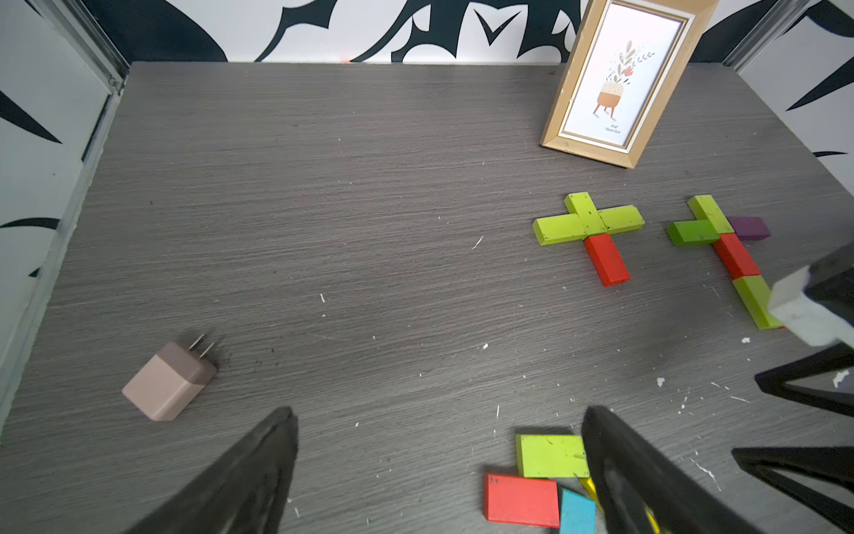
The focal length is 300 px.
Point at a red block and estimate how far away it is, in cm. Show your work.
Position in the image: (520, 501)
Edges: (484, 497), (558, 504)
Span in the image = √((558 − 484)² + (504 − 497)²) = 74 px
Real span ≈ 6.2 cm
Depth = focal length × real span ÷ span in the image = 300 × 6.2 ÷ 74 = 25.1 cm
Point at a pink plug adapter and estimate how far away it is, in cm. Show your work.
Position in the image: (176, 373)
Edges: (154, 355), (196, 395)
Span in the image = √((196 − 154)² + (395 − 355)²) = 58 px
Real span ≈ 4.7 cm
Depth = focal length × real span ÷ span in the image = 300 × 4.7 ÷ 58 = 24.3 cm
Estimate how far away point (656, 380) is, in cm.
31.6
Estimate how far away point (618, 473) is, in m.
0.08
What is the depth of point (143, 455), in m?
0.24
